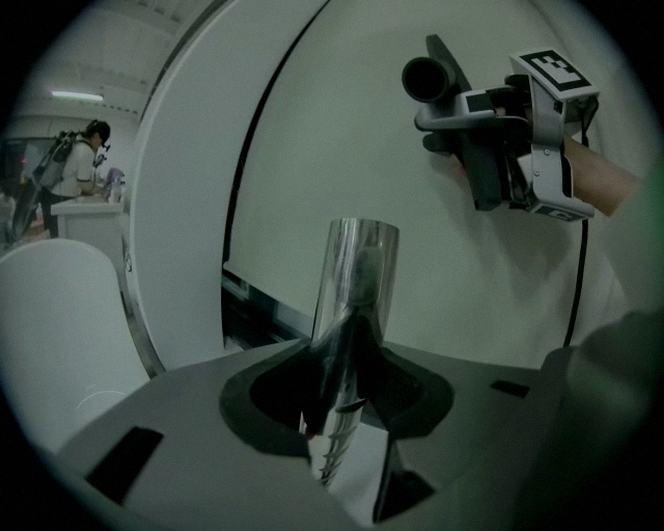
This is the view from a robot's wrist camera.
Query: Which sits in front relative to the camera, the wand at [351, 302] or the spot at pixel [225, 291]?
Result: The wand at [351, 302].
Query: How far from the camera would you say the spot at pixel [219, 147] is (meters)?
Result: ~0.228 meters.
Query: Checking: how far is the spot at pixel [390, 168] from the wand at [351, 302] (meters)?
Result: ~0.180 meters.
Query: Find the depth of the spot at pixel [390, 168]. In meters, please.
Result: ~0.170 meters.
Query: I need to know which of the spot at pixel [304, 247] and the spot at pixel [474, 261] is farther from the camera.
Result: The spot at pixel [304, 247].
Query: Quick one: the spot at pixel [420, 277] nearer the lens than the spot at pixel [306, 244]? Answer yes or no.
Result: Yes.
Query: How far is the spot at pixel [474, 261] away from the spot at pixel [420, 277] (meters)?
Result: ~0.068 meters.
